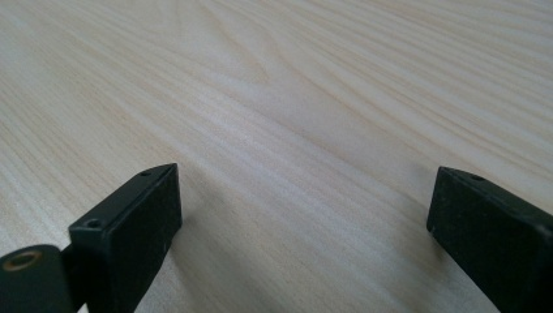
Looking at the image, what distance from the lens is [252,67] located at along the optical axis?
0.134 meters

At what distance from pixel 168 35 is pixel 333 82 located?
0.286 feet

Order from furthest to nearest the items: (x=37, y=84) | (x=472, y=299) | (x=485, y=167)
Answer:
(x=37, y=84)
(x=485, y=167)
(x=472, y=299)

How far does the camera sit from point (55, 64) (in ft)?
0.445

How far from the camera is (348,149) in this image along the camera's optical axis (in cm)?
11.3

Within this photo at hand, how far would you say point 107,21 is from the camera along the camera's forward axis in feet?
0.492

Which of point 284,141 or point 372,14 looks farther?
point 372,14

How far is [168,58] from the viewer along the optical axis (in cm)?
13.7

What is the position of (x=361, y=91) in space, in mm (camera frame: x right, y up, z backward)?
(39, 29, -127)

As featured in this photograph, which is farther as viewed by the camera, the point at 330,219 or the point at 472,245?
the point at 330,219

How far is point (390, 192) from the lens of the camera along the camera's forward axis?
0.105m

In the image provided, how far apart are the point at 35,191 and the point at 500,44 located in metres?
0.217

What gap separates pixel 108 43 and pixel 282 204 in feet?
0.397

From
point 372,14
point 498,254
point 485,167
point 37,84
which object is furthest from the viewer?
point 372,14

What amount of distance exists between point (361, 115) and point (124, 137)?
0.327ft

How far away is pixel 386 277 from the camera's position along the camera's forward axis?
0.091m

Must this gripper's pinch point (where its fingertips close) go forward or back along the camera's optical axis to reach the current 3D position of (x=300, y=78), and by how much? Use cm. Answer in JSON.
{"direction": "forward", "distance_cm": 1.9}

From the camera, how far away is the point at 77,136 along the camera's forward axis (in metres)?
0.117

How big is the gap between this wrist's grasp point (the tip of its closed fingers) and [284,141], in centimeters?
1.4

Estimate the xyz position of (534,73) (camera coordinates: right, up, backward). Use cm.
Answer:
(12.1, 3.9, -13.2)

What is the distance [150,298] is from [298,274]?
4.7cm

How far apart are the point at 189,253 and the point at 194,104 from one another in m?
0.063

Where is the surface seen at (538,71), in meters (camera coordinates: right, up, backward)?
(0.123, 0.040, -0.133)

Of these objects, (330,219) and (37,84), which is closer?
(330,219)

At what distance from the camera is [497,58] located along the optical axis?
137 mm

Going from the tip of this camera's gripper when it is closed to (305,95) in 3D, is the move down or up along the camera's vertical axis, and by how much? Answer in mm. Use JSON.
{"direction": "up", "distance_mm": 33}

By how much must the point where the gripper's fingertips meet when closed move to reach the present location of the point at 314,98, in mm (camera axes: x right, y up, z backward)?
(8, 32, -13)
